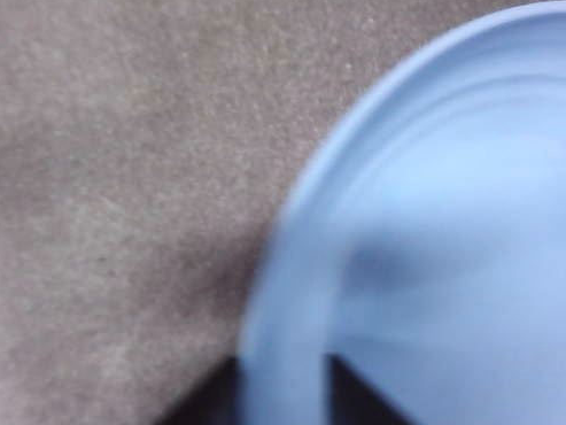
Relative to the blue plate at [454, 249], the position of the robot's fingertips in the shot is lower.
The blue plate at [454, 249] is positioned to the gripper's right.
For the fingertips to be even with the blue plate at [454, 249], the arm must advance 0.045 m.
